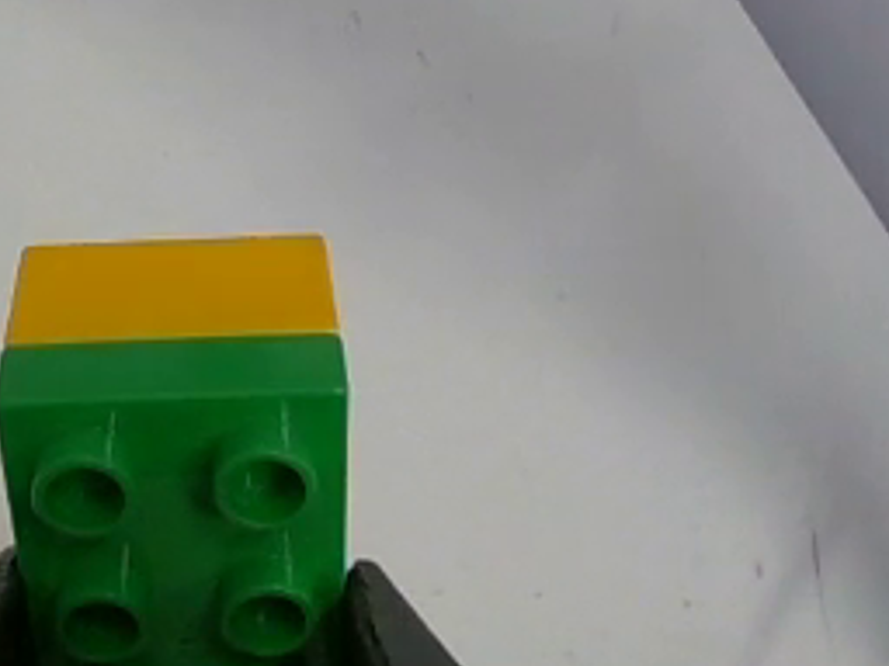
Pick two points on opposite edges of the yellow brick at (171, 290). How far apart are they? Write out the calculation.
Physical span ≈ 3.1 cm
Endpoints: (17, 296), (332, 284)
Span in the image = √((332 - 17)² + (296 - 284)²) = 315 px
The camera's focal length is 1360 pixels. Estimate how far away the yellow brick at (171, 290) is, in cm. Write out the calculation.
Distance = focal length · physical span / span in the image = 1360 · 3.1 / 315 = 13.4 cm
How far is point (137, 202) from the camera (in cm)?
49.2
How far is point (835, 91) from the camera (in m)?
0.81
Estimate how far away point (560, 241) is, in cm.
61.7
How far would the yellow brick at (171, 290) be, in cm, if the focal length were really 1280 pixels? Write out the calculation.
Distance = focal length · physical span / span in the image = 1280 · 3.1 / 315 = 12.6 cm
